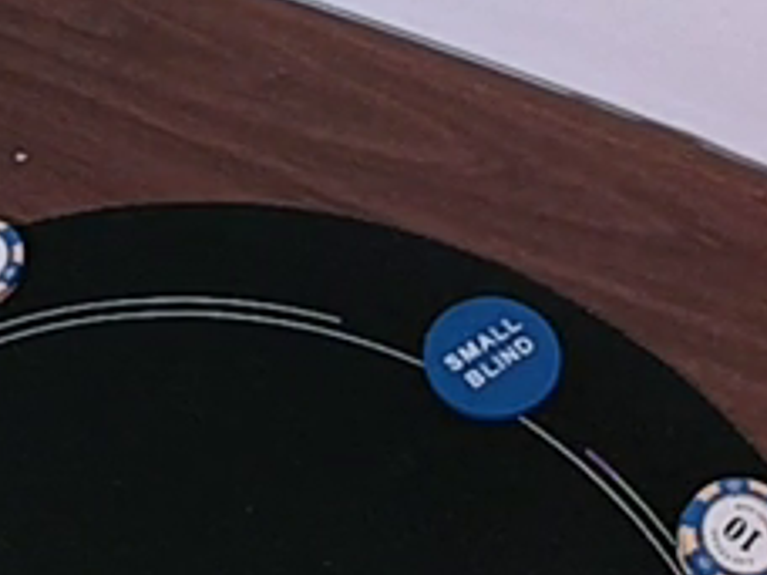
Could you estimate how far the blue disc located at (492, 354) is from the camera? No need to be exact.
0.40 metres
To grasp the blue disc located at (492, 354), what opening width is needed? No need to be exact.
0.05 metres
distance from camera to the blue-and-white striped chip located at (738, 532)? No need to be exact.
0.35 metres
